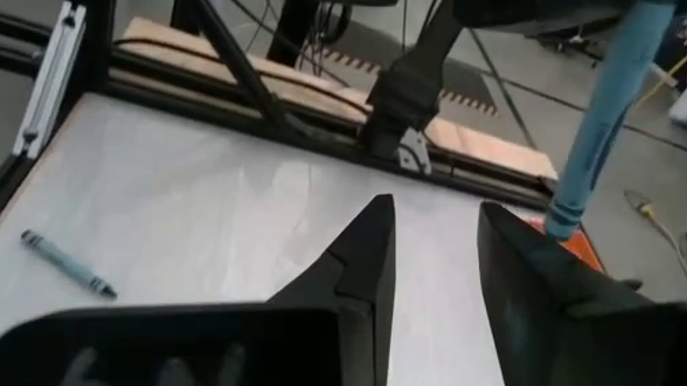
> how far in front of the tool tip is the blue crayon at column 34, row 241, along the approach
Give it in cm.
21.5 centimetres.
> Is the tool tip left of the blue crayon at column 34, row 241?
No.
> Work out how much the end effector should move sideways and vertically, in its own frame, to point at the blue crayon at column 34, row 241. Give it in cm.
Left 31.5 centimetres; down 14.5 centimetres.
